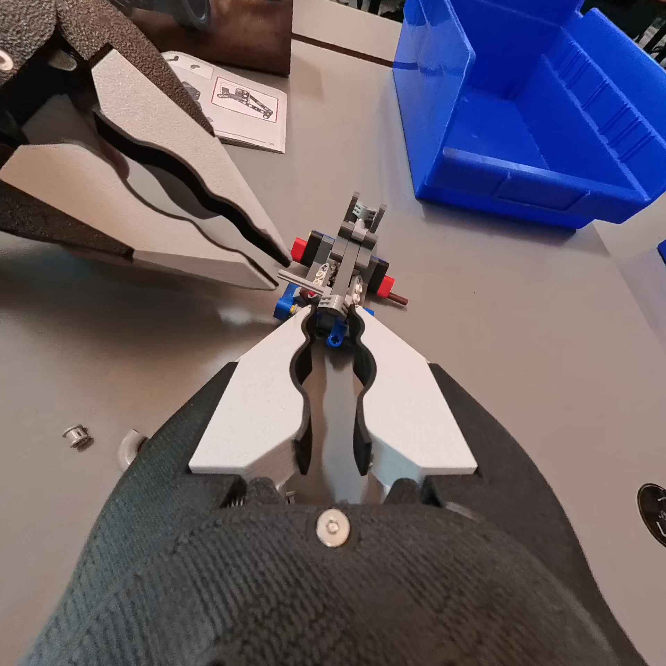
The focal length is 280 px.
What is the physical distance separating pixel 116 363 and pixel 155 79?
13.1cm

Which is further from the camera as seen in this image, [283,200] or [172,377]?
[283,200]

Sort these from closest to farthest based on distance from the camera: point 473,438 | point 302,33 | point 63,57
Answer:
point 473,438
point 63,57
point 302,33

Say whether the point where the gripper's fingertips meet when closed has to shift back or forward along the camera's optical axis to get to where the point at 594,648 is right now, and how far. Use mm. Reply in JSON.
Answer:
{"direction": "back", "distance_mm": 115}

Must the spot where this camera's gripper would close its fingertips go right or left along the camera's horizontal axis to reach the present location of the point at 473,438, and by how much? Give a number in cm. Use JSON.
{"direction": "right", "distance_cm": 3.5}

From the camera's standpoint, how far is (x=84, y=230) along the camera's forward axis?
4.04 inches

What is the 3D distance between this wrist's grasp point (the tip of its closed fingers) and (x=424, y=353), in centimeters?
7.8

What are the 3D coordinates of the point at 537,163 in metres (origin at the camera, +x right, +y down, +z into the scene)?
(0.249, -0.206, 0.340)

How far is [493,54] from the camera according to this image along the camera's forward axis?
0.368 meters

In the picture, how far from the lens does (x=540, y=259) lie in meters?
0.261

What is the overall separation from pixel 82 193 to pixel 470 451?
0.496ft

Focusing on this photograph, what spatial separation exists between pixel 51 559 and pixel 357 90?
0.464 meters

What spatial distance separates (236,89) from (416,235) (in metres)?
0.230

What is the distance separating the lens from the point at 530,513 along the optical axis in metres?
0.056

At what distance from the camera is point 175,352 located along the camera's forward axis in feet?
0.518

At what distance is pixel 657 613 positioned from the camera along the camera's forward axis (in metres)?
0.147

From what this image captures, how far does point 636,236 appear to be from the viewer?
0.319 meters

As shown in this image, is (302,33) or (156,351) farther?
(302,33)

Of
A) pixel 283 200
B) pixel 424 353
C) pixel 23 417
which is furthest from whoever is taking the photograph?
pixel 283 200

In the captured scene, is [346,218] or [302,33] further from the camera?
[302,33]

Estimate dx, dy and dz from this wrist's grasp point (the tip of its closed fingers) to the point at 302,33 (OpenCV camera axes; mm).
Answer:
(-41, -388, 222)

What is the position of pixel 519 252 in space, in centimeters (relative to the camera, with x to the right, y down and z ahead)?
(17.3, -7.5, 26.0)

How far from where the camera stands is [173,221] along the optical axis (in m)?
0.118

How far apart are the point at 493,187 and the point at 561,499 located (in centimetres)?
23.0

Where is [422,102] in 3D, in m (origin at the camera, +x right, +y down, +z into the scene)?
(0.082, -0.212, 0.256)

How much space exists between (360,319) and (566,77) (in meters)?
0.452

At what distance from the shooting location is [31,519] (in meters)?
0.116
